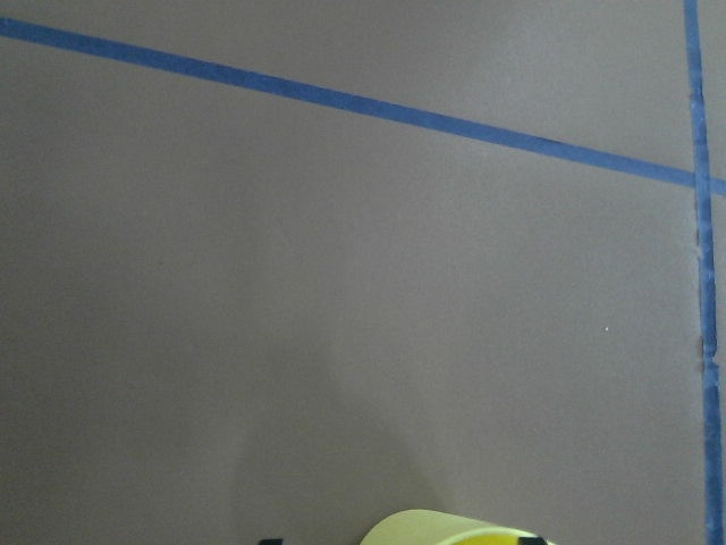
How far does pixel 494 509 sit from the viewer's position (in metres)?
0.24

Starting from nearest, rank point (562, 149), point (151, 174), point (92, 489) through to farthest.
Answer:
point (92, 489) < point (151, 174) < point (562, 149)

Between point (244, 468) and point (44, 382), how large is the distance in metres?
0.09

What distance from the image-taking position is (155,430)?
21.8cm

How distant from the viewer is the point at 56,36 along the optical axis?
0.25 m

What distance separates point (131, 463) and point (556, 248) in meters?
0.22

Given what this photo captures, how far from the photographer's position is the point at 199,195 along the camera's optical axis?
24.4cm

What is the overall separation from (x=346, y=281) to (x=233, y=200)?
65mm

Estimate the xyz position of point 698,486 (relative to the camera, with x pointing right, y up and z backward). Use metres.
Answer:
(0.167, -0.105, -0.262)

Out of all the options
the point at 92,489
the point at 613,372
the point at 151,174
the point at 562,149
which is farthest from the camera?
the point at 562,149

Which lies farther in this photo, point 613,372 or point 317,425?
point 613,372

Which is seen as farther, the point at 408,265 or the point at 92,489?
the point at 408,265

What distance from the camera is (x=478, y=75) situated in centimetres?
28.8

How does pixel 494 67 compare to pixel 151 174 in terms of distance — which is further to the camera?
pixel 494 67

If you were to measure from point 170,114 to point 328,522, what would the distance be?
19.8 centimetres

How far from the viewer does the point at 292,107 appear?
0.26 metres

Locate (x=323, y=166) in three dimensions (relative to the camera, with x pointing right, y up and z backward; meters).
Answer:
(-0.019, 0.054, -0.259)

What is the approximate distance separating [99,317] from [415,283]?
5.57 inches

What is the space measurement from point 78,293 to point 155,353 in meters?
0.04

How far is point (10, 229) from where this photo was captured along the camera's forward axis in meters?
0.23

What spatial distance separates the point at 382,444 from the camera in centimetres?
23.5

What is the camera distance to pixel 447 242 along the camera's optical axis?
0.863 ft

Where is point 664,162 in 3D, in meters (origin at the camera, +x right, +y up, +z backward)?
(0.171, 0.064, -0.300)
